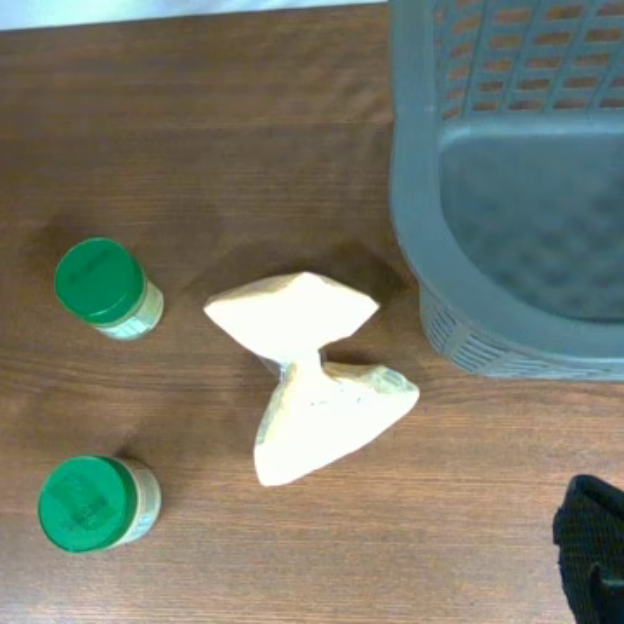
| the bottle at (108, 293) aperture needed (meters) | 0.06 |
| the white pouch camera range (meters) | 0.44 |
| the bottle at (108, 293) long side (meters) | 0.10 |
